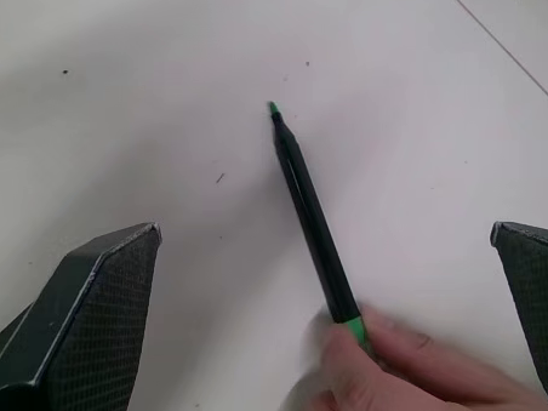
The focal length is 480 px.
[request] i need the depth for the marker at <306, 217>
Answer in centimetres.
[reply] ~19.8 centimetres
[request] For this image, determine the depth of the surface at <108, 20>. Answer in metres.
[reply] ~0.190 metres
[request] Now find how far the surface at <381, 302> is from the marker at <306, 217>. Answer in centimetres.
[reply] ~5.0 centimetres
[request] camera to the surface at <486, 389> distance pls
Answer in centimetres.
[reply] ~18.1 centimetres
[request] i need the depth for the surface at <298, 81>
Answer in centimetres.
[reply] ~21.7 centimetres
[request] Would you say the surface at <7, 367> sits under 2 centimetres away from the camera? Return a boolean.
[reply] false
